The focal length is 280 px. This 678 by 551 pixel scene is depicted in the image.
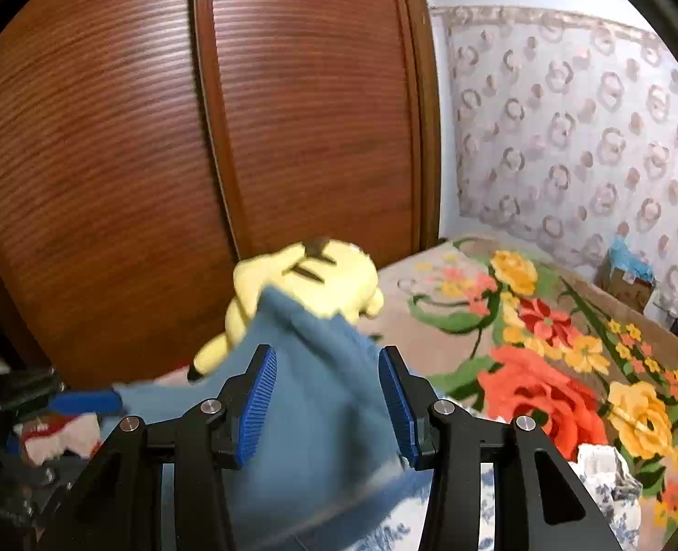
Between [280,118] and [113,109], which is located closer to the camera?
[113,109]

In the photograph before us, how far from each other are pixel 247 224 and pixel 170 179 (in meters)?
0.242

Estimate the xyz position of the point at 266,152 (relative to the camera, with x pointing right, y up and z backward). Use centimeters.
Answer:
(-18.6, 32.2, -68.6)

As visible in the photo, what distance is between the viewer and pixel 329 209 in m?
0.874

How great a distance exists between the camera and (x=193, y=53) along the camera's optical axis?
471 millimetres

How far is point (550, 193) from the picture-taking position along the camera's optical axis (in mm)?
1227

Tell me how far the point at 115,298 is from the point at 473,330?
3.061ft

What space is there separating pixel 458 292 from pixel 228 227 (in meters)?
0.683

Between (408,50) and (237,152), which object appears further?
(408,50)

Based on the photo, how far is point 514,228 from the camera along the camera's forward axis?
150.3cm

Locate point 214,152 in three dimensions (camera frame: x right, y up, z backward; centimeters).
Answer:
(-30.0, 30.1, -60.5)

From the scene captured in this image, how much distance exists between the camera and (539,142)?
1.159 metres

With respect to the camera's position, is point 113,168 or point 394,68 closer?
point 113,168

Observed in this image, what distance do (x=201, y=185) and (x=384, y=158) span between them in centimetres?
61.3

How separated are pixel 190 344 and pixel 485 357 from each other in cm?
81.1

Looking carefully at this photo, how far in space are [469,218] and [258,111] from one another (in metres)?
1.568

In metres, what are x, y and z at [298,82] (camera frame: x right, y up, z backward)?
(-0.106, 0.529, -0.651)

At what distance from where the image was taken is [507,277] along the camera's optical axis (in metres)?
0.859

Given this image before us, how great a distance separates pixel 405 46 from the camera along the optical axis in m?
0.819

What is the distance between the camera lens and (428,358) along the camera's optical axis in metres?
0.605

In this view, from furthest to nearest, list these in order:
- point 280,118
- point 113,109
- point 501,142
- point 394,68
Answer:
point 501,142
point 394,68
point 280,118
point 113,109

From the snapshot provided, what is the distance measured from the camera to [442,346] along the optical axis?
2.073ft

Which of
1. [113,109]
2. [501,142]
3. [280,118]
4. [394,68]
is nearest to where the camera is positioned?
[113,109]
